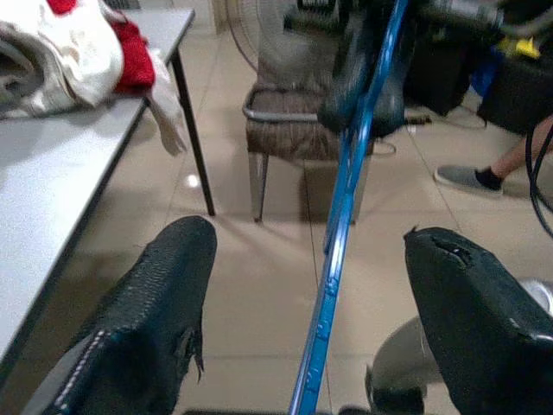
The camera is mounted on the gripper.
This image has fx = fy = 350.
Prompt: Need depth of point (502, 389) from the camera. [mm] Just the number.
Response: 63

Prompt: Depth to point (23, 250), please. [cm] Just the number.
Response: 34

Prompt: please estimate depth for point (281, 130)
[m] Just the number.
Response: 1.04

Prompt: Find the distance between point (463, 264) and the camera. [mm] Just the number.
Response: 75

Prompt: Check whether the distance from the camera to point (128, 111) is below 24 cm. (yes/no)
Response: no

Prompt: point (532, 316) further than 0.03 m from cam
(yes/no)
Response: yes

